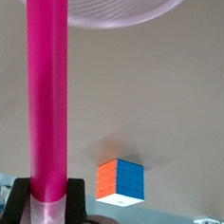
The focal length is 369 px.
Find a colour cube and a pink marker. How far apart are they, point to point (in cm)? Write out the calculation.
Colour cube: pixel (121, 178), depth: about 60.9 cm
Pink marker: pixel (47, 75), depth: about 13.0 cm
Offset in the image plane: about 21.2 cm
Depth offset = 60.9 - 13.0 = 47.9 cm
Straight-line distance = sqrt(offset in the image plane^2 + depth offset^2) = sqrt(21.2^2 + 47.9^2) = 52.4 cm
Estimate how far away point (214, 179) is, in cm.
68.8
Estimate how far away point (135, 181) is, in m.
0.625
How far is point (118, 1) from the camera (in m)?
0.196
